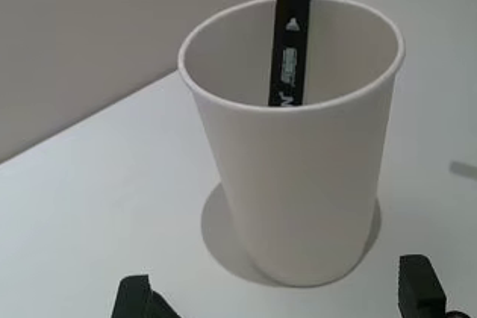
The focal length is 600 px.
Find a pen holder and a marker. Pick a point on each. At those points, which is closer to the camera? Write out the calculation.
Pen holder: at (299, 165), depth ≈ 22.2 cm
Marker: at (291, 12), depth ≈ 25.4 cm
Comparison: 22.2 < 25.4
Closer: pen holder
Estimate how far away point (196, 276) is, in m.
0.28
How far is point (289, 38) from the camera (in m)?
0.26
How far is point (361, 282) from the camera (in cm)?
27.2
